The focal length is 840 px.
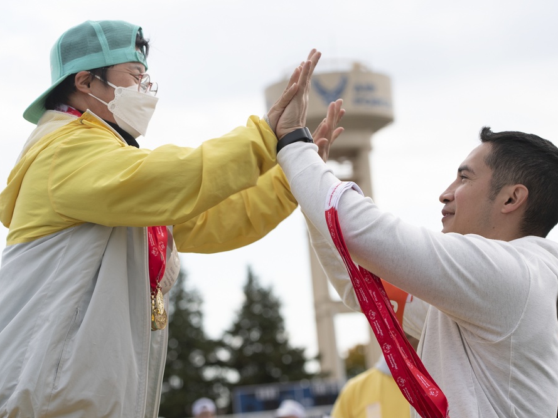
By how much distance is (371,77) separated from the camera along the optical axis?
130 ft

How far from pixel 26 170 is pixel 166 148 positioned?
25.5 inches

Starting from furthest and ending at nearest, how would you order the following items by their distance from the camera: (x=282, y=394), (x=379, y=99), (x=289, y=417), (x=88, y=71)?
(x=379, y=99) > (x=282, y=394) > (x=289, y=417) > (x=88, y=71)

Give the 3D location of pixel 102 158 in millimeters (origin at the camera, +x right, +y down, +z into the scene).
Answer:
(-697, -201, 3310)

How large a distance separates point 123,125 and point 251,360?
41.8m

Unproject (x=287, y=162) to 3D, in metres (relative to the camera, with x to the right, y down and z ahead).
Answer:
(0.03, -0.18, 3.29)

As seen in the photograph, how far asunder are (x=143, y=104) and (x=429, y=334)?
1584 millimetres

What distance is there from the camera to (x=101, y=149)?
3.37 m

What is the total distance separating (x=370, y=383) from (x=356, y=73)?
33331 mm

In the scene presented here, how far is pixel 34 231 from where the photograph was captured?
11.1 feet

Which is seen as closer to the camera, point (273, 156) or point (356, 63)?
point (273, 156)

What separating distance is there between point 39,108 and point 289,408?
8.52m

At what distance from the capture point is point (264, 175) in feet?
14.0

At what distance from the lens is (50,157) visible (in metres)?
3.41

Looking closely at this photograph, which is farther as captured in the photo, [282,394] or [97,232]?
[282,394]

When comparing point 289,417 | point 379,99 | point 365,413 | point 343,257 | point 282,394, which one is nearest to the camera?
point 343,257

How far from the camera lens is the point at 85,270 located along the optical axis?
3294 millimetres

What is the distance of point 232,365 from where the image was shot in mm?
44630

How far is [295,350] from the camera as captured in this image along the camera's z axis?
44967mm

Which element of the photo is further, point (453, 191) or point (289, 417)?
point (289, 417)

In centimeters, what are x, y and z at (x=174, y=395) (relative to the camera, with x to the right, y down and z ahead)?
(-517, 919, 4129)

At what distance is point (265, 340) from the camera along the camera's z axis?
148ft

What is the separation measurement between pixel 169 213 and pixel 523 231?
4.60ft
